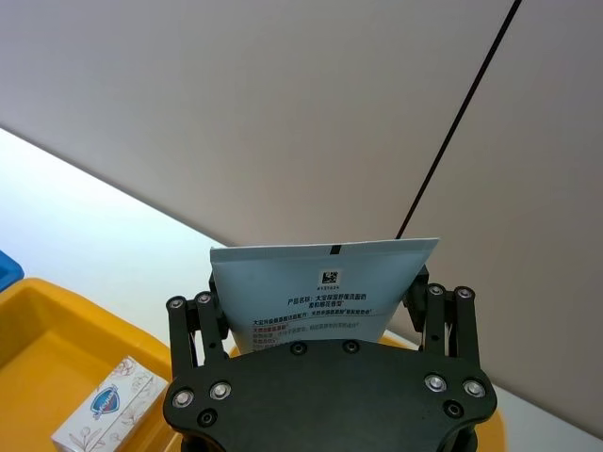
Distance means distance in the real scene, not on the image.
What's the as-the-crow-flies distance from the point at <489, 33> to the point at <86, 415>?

Around 35 cm.

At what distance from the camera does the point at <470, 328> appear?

Around 14 cm.

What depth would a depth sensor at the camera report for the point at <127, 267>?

Around 44 cm.

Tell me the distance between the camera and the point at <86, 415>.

Around 22 cm.

